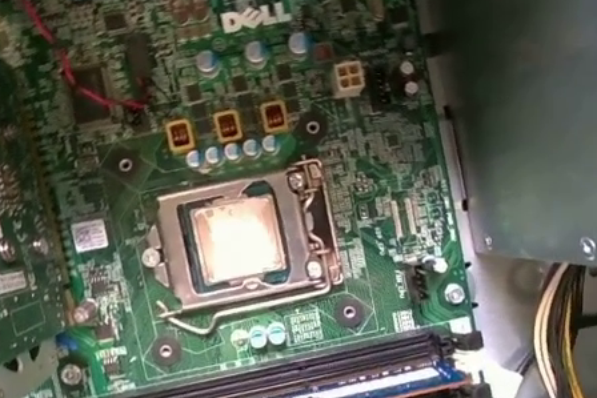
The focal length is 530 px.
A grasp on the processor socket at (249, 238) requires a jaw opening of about 4.7 centimetres.
